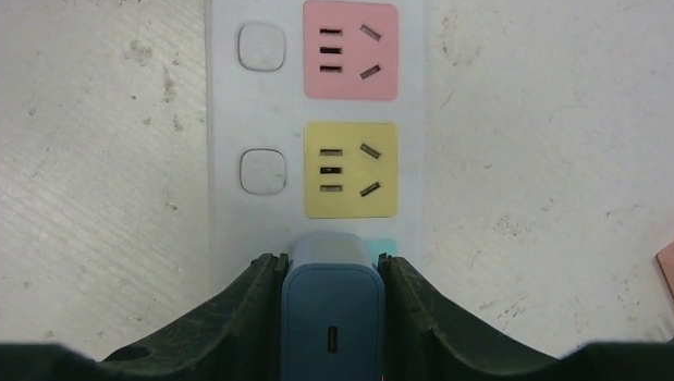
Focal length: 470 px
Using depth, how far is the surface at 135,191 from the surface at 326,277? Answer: approximately 98 mm
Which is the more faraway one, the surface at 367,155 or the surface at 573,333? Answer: the surface at 573,333
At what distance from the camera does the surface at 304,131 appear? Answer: approximately 166 mm
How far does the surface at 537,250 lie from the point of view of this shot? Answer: approximately 225 mm
